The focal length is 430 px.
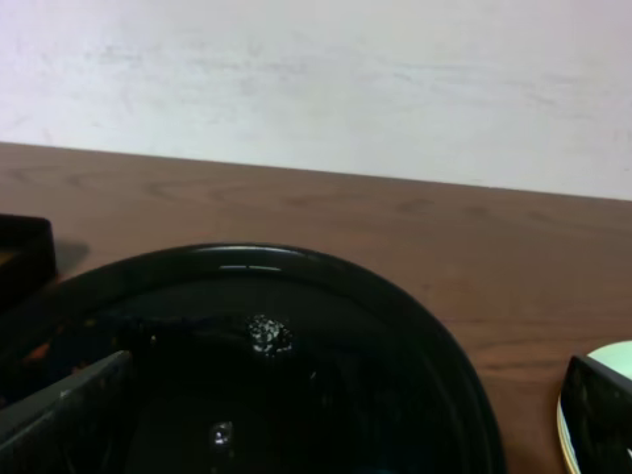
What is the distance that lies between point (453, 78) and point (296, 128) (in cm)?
21.7

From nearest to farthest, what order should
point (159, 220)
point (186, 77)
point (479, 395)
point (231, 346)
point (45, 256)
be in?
point (479, 395)
point (231, 346)
point (45, 256)
point (159, 220)
point (186, 77)

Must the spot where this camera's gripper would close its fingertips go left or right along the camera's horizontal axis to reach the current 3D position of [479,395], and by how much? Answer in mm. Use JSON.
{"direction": "right", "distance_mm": 99}

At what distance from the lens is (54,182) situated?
1.886 ft

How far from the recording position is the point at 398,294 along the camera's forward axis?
355 mm

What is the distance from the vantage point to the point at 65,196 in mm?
542

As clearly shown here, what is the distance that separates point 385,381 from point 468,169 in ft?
1.250

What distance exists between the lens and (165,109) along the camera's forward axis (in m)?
0.621

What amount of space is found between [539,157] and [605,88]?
0.109 metres

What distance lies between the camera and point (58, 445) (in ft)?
0.254

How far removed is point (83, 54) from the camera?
1.980 feet

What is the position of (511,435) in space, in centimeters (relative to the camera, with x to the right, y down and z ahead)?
(12.6, 12.7, 26.5)

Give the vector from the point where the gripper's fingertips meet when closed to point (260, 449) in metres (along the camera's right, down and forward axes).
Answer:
(-0.039, 0.092, 0.161)

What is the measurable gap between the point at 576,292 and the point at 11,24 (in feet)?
2.535

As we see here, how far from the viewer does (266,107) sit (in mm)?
590

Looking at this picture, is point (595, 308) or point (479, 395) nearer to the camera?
point (479, 395)

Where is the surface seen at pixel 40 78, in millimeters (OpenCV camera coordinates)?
(-393, -227, 635)

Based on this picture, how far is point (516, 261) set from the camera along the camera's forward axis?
0.434 metres

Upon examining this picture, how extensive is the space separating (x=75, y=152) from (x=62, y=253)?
29.6cm

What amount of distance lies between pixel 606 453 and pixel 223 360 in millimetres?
276

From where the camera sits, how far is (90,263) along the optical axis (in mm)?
423

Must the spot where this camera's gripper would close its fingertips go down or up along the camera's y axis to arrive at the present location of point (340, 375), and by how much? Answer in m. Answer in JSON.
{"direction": "down", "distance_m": 0.064}

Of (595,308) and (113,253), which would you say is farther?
(113,253)

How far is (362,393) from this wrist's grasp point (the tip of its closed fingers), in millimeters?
210

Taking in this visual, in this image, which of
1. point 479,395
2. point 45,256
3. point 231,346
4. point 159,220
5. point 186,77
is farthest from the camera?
point 186,77

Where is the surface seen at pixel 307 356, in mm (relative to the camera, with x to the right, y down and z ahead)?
(-5, 88, 319)

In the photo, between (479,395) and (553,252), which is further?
(553,252)
